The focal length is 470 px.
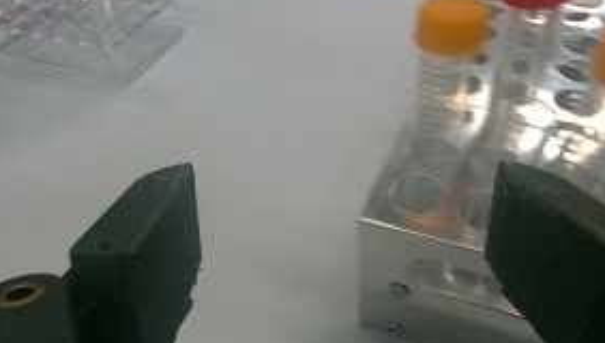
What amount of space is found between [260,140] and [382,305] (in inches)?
5.91

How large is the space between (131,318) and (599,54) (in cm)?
13.0

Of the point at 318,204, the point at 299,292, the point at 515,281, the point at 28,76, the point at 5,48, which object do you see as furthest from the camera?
the point at 5,48

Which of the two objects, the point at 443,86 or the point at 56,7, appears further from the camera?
the point at 56,7

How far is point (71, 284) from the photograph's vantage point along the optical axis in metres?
0.07

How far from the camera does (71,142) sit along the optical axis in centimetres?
31.8

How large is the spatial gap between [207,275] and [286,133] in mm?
112

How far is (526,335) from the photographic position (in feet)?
0.53

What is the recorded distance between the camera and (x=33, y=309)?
0.208 feet

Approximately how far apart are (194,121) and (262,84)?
60mm

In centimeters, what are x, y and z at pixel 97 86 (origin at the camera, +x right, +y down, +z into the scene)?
(-15.8, -6.5, 36.7)

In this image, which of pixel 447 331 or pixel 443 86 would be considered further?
pixel 447 331

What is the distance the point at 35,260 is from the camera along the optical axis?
24.8cm

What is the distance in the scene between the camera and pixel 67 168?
0.30 metres

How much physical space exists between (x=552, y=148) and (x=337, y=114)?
0.16 meters

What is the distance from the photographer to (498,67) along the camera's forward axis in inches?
6.44

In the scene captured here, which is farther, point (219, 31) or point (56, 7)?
point (219, 31)

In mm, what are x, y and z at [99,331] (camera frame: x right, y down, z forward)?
(-31, 25, 71)

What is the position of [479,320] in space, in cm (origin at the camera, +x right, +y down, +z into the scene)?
(6.5, 5.5, 16.7)

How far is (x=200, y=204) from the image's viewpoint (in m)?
0.27

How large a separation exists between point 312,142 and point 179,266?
0.706 ft

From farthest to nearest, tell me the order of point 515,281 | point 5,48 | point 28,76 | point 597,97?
1. point 5,48
2. point 28,76
3. point 597,97
4. point 515,281

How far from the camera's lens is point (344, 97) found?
0.33 meters
